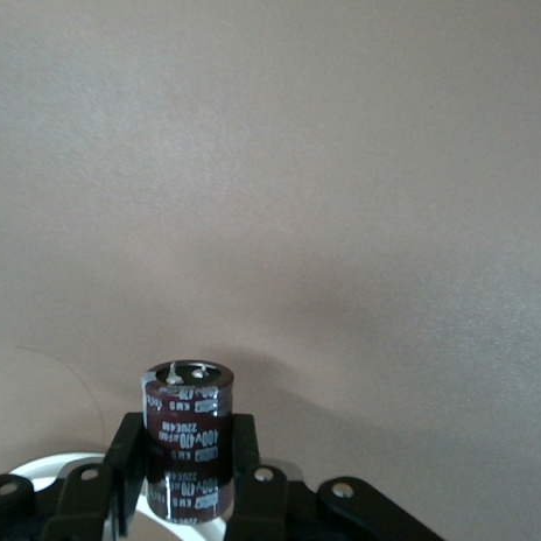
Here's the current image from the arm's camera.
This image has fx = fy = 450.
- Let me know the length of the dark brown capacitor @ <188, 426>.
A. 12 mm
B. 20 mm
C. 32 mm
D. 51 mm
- D
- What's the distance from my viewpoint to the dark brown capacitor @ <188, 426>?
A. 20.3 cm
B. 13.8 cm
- B
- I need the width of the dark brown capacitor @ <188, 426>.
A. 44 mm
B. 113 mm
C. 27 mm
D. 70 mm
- C
